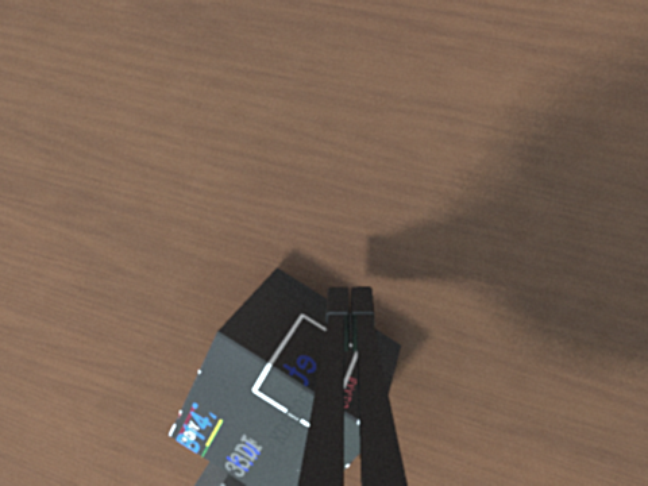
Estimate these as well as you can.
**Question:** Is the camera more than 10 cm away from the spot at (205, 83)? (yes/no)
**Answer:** yes

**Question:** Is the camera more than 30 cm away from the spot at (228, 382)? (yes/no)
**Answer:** no

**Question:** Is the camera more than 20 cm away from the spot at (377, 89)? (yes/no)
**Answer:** no

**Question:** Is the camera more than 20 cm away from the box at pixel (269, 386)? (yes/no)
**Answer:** no

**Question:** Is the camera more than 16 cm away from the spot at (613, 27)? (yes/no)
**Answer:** no

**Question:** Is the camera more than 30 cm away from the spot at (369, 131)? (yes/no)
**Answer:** no

